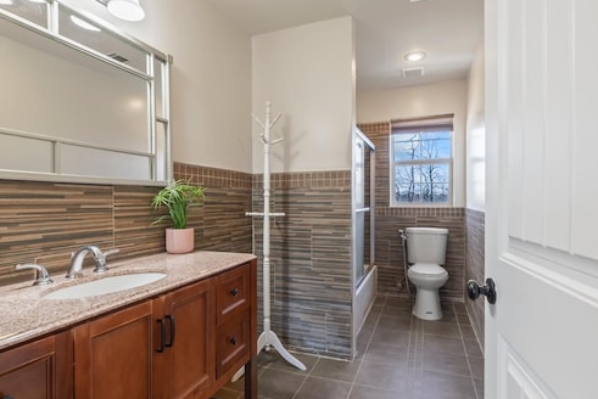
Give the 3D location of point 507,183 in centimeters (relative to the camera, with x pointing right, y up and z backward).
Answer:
(52, 4, -74)

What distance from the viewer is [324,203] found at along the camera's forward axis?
234 cm

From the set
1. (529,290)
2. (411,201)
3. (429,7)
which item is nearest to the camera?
(529,290)

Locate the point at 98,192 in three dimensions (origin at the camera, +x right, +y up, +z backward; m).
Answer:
(-0.88, 0.03, -1.38)

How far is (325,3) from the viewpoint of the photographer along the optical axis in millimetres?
2068

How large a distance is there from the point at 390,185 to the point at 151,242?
2770 mm

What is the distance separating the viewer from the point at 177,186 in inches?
66.4

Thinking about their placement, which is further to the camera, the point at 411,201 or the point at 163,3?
the point at 411,201

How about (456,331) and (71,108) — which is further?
(456,331)

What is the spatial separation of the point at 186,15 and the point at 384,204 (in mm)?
2735

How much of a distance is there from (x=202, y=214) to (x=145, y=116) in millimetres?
664

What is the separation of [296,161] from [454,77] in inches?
83.2

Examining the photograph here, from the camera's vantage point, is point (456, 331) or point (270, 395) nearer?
point (270, 395)

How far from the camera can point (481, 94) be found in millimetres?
2340

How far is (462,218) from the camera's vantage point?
3297 millimetres

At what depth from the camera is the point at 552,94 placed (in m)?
0.53

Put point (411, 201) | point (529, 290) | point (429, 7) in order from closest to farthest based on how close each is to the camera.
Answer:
point (529, 290)
point (429, 7)
point (411, 201)

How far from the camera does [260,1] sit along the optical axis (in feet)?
6.83

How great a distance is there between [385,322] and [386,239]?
1050 millimetres

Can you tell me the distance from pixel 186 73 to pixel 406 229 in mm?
2693

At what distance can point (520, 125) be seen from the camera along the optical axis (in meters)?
0.66

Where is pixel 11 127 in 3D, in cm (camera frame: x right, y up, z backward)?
(-101, 26, -112)

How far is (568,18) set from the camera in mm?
486
